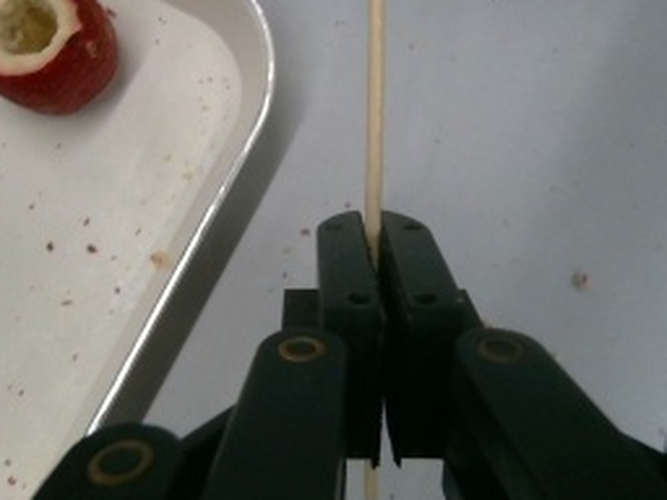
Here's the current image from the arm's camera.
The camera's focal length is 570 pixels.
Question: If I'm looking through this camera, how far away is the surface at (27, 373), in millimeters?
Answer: The depth is 126 mm.

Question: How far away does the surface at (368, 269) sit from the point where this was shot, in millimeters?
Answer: It's 86 mm away.

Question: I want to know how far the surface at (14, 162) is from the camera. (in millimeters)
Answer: The camera is 129 mm from the surface at (14, 162).

